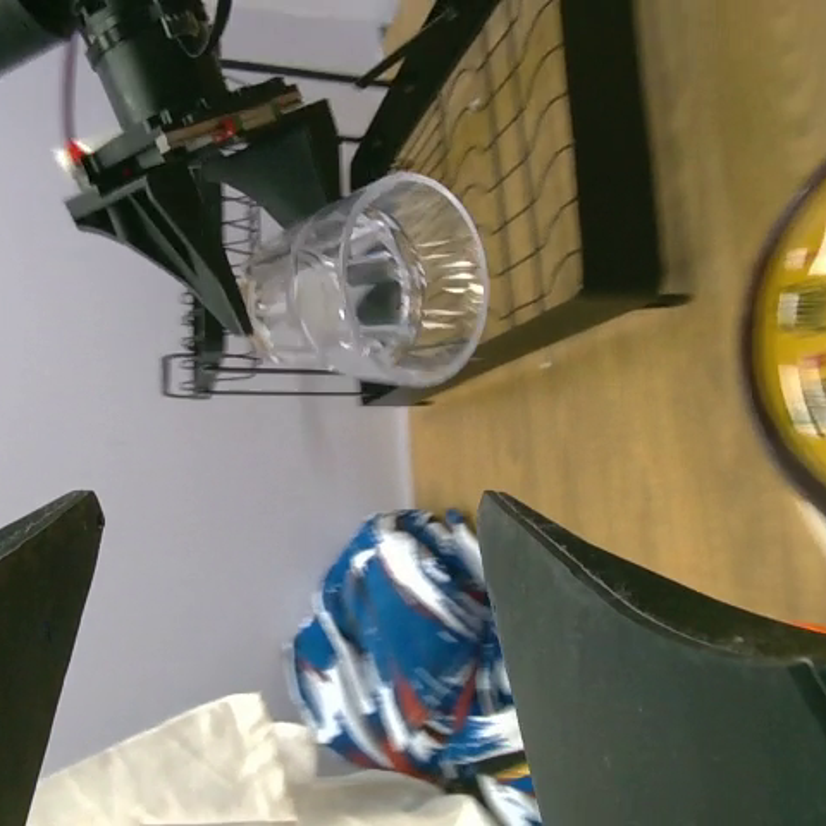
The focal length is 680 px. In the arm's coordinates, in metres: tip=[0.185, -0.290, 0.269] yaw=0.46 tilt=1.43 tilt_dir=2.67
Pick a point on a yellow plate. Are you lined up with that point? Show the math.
Yellow plate: at (802, 322)
Going straight down, the gripper lands: right of the picture
Gap right in the picture ≈ -0.064 m
Gap up in the picture ≈ 0.062 m
Picture right, in the arm's axes = (cos(yaw), sin(yaw)) = (cos(0.46), sin(0.46)) = (0.896, 0.444)
Picture up, in the arm's axes = (-sin(yaw), cos(yaw)) = (-0.444, 0.896)
Move = gap right × picture right + gap up × picture up = -0.064 × (0.896, 0.444) + 0.062 × (-0.444, 0.896) = (-0.085, 0.027) m
Goal = tip + move = (0.185, -0.290) + (-0.085, 0.027) = (0.100, -0.263) m
Length of the move = √((-0.085)² + 0.027²) = 0.089 m
Lined up (within 0.02 m)? 0.089 ≥ 0.02, so no
